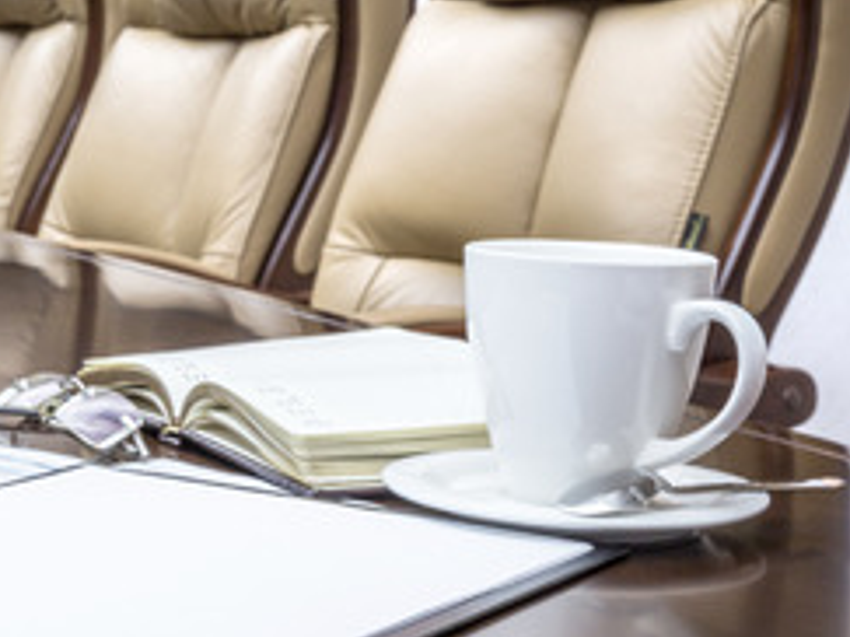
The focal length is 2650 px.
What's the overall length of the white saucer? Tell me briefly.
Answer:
Measured along its longest side, the white saucer is about 14.7 cm.
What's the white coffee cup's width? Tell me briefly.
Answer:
The physical width of the white coffee cup comes out to 10.7 cm.
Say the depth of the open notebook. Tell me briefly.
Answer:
The distance from the camera to the open notebook is 110.8 cm.
